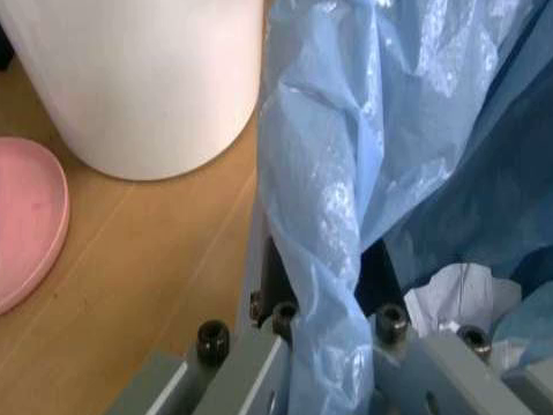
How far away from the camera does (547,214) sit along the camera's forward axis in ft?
0.64

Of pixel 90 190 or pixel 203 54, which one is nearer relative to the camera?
pixel 203 54

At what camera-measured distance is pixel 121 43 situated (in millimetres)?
407

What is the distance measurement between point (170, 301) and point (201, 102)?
7.82 inches

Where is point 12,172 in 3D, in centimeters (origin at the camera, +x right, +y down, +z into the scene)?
(-37.7, -3.7, 54.3)

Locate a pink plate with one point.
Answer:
(19, 232)

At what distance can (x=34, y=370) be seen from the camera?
446 mm

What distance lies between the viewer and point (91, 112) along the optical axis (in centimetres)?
47.7

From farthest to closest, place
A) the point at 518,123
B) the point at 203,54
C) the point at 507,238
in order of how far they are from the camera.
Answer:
the point at 203,54 → the point at 507,238 → the point at 518,123

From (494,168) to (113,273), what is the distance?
18.00 inches

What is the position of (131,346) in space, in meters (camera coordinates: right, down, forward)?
(-0.180, 0.129, 0.463)

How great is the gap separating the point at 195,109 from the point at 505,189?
38.6 cm

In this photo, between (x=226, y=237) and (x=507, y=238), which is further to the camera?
(x=226, y=237)

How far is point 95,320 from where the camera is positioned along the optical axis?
0.47 metres

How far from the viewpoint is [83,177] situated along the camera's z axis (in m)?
0.56

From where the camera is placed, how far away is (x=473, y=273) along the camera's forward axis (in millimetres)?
236

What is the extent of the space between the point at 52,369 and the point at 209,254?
213 mm

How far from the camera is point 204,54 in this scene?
0.46 meters
